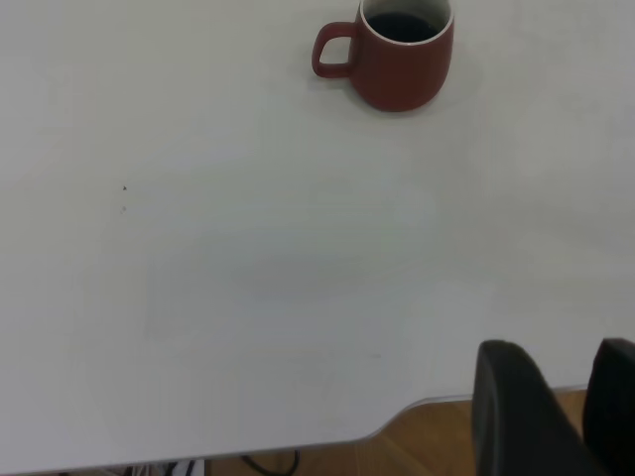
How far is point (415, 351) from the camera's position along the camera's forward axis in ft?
1.514

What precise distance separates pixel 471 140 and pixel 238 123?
21.1cm

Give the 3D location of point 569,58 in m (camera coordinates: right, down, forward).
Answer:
(0.233, -0.179, 0.585)

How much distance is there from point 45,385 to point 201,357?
0.379 ft

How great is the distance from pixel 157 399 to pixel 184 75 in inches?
11.94

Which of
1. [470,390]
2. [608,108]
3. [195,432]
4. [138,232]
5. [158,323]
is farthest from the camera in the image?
[608,108]

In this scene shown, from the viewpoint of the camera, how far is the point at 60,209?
51.7cm

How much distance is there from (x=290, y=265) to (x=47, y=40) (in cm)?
34.2

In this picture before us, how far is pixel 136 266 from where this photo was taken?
19.45 inches

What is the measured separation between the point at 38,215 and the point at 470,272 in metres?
0.362

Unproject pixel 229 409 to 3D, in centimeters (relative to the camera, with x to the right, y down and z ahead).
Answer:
(-6.9, 12.0, 44.5)

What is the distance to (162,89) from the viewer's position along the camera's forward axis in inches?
22.51

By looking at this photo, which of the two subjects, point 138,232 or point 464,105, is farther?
point 464,105

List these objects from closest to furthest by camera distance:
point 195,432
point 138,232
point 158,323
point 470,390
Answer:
1. point 470,390
2. point 195,432
3. point 158,323
4. point 138,232

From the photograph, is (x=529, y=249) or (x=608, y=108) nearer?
(x=529, y=249)

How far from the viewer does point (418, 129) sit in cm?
55.0

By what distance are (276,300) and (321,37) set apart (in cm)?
23.5

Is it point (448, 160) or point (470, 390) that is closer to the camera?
point (470, 390)

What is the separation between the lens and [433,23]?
21.26 inches

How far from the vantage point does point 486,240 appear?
50.1 centimetres

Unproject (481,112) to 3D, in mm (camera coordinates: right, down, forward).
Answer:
(144, -121, 557)

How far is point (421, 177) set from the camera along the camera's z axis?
528 mm

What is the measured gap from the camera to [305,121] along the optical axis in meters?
0.555
